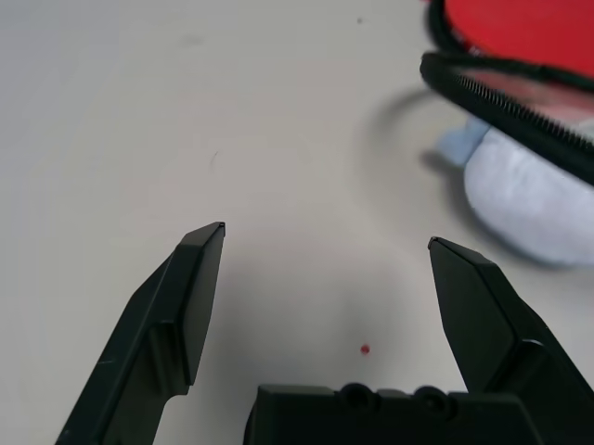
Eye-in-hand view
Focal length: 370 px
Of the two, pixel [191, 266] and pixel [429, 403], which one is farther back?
Pixel [191, 266]
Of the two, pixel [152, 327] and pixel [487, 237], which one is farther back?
Pixel [487, 237]
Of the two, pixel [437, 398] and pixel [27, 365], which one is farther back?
Pixel [27, 365]
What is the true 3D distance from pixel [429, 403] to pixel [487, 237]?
16.0 cm
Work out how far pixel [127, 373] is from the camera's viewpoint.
6.6 cm
